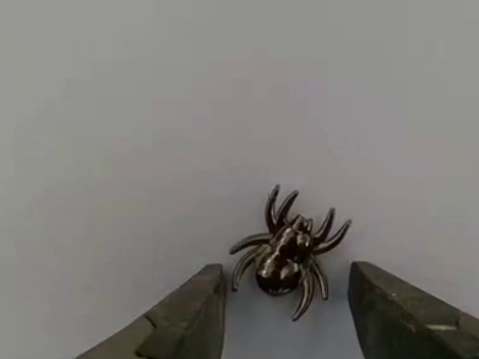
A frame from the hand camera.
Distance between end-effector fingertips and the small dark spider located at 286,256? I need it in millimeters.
12 mm.

